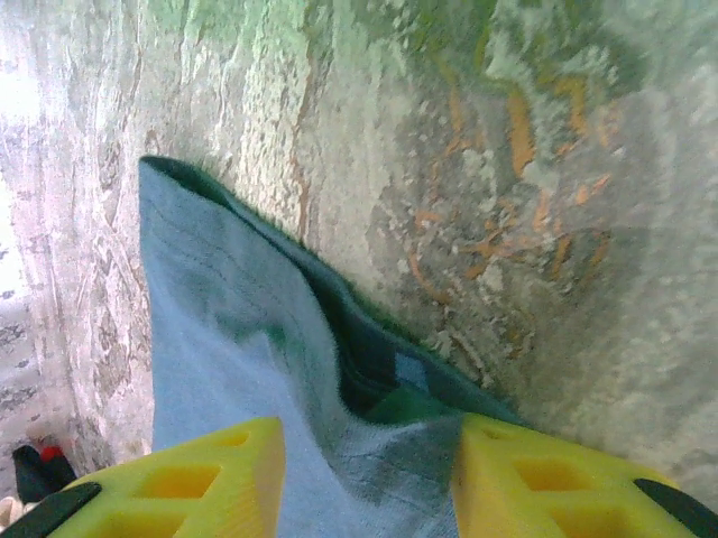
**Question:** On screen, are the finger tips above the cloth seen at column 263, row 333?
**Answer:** no

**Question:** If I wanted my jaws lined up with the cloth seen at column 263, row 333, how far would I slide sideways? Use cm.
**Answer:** left: 3.1

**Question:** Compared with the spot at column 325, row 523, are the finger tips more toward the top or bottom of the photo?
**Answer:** top

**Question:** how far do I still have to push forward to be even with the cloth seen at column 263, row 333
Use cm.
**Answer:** 4.4

